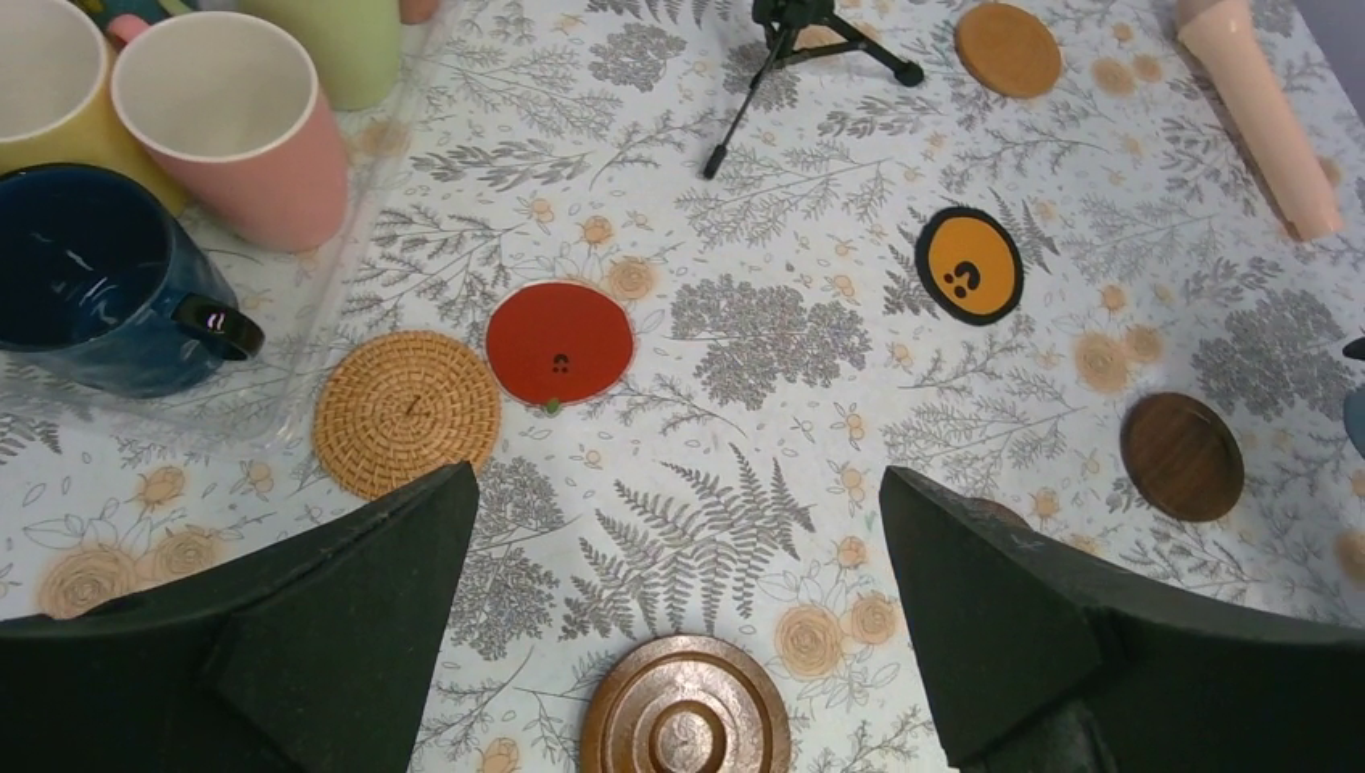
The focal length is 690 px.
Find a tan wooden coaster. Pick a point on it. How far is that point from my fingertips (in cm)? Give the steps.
Where the fingertips would meet: pixel (675, 481), depth ~ 14.9 cm
Tan wooden coaster: pixel (684, 709), depth ~ 36.0 cm
Ahead = object depth - fingertip depth = 36.0 - 14.9 = 21.1 cm
Right of the fingertips ~ 0.2 cm
Down from the fingertips ~ 14.6 cm
Distance = sqrt(ahead**2 + right**2 + down**2) = sqrt(21.1**2 + 0.2**2 + 14.6**2) = 25.7 cm
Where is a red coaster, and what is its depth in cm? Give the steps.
Pixel: (560, 338)
Edge pixels: (492, 366), (626, 317)
Apparent span = sqrt((626 - 492)**2 + (366 - 317)**2) = 143 px
Physical span ~ 8.5 cm
Distance = focal length * physical span / apparent span = 690 * 8.5 / 143 = 41.0 cm
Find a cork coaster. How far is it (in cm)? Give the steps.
Pixel: (409, 406)
Edge pixels: (314, 436), (495, 383)
Apparent span = sqrt((495 - 314)**2 + (436 - 383)**2) = 189 px
Physical span ~ 9.8 cm
Distance = focal length * physical span / apparent span = 690 * 9.8 / 189 = 35.8 cm
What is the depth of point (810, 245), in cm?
46.6
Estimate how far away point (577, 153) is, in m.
0.453
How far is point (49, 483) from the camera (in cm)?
34.1
